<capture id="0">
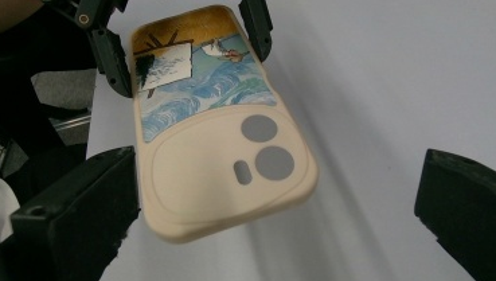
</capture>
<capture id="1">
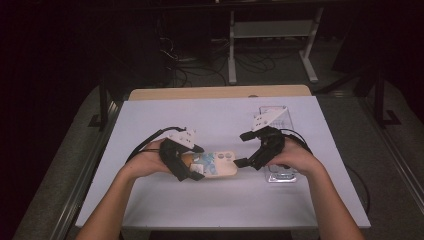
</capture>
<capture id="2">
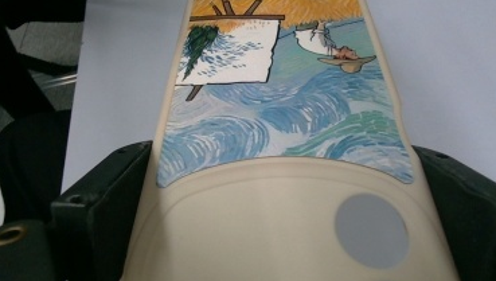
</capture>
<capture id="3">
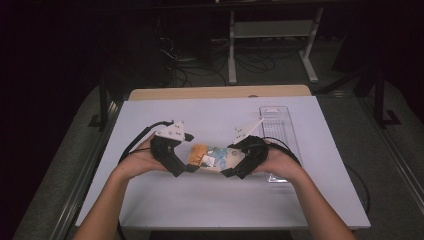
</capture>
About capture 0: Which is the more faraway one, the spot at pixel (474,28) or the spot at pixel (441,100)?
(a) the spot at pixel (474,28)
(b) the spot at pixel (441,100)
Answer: (a) the spot at pixel (474,28)
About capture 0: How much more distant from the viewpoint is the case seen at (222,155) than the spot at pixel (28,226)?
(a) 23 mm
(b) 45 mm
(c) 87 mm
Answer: (c) 87 mm
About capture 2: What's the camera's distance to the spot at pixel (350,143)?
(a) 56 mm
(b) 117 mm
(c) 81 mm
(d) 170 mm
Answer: (c) 81 mm
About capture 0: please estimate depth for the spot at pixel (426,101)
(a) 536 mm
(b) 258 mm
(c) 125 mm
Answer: (b) 258 mm
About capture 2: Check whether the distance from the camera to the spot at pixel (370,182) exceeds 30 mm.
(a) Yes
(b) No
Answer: (a) Yes
